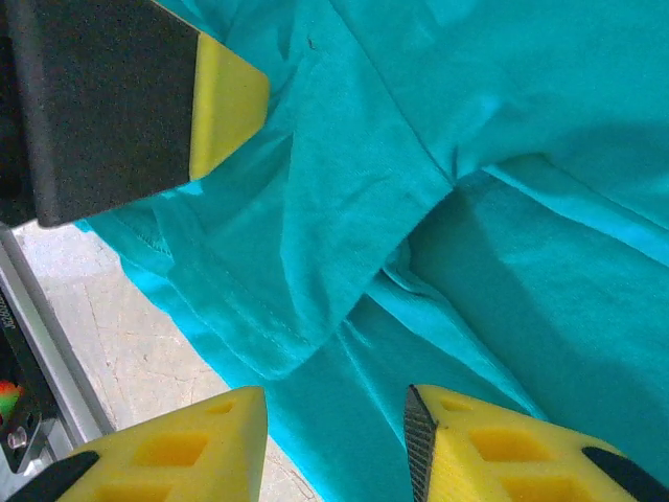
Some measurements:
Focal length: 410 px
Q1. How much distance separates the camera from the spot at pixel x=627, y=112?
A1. 0.098 m

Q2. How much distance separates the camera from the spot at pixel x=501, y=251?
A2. 0.116 m

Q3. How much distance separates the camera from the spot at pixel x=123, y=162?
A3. 0.094 m

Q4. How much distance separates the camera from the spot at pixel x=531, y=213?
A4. 0.111 m

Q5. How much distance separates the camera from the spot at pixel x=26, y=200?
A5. 0.094 m

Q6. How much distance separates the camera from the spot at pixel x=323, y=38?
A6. 0.128 m

